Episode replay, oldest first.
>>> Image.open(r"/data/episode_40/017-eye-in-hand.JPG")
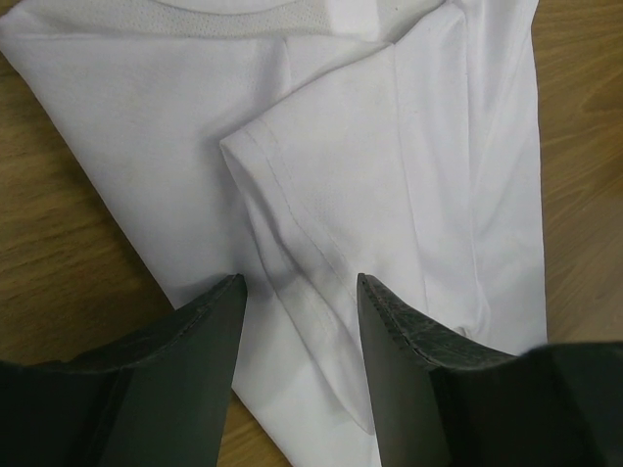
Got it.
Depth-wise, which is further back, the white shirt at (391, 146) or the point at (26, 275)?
The white shirt at (391, 146).
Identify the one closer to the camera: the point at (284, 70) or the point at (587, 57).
The point at (284, 70).
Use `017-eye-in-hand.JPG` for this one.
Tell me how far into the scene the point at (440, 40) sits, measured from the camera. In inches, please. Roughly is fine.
Roughly 7 inches.
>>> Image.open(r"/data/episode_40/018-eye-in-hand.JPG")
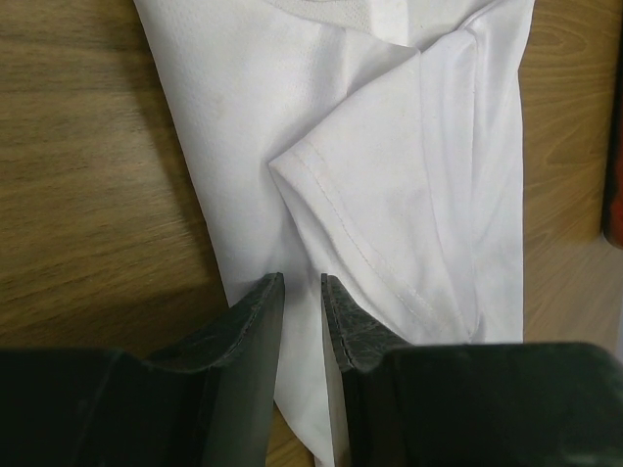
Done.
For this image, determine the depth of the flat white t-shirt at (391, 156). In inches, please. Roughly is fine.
Roughly 7 inches.
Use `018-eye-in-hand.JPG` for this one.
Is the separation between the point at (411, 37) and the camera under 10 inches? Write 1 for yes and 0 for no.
1
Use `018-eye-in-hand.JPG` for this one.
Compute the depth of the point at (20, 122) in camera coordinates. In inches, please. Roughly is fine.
Roughly 4 inches.
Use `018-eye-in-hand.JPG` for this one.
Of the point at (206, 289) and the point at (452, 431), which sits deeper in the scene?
The point at (206, 289).
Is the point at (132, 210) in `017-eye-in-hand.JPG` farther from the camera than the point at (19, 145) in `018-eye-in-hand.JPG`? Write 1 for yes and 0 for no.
1
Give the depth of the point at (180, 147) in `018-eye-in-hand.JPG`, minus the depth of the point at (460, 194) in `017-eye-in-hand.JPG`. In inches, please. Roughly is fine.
-4 inches.
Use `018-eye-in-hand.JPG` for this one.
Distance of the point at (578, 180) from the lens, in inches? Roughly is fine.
Roughly 16 inches.
